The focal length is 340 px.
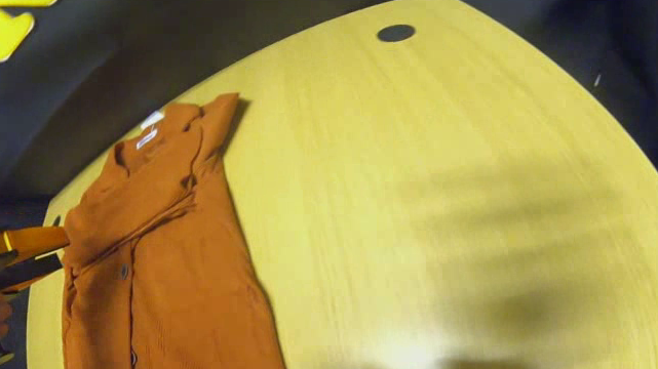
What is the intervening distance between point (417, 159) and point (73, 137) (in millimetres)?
694

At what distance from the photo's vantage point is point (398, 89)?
1.159ft

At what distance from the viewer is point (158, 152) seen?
496mm

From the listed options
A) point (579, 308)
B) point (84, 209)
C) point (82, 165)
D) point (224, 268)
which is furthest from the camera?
point (82, 165)

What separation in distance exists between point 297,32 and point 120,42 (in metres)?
0.310

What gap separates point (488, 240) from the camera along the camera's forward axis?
220 millimetres

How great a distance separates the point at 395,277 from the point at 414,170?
0.353 ft

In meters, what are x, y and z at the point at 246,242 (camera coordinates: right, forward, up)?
(-0.082, 0.315, -0.063)

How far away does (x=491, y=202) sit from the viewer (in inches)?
9.29

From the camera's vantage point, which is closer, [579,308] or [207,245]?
[579,308]

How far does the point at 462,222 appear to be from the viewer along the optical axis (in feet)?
0.776

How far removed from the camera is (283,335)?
0.241 meters

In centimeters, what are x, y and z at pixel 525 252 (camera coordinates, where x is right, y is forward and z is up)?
(14.1, 20.2, -4.9)

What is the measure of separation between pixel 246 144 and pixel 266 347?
27.7 cm

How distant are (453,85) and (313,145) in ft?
0.553

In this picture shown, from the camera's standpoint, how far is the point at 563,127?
9.65 inches

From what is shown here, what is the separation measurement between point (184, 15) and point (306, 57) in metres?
0.217

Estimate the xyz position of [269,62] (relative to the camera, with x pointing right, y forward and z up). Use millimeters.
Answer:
(-99, 524, 242)

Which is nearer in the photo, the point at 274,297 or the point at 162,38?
the point at 274,297

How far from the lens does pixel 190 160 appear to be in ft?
1.339

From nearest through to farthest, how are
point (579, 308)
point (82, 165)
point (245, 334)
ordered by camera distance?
point (579, 308) < point (245, 334) < point (82, 165)

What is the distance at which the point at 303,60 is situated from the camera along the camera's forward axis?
1.570 feet

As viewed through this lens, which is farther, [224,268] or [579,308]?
[224,268]
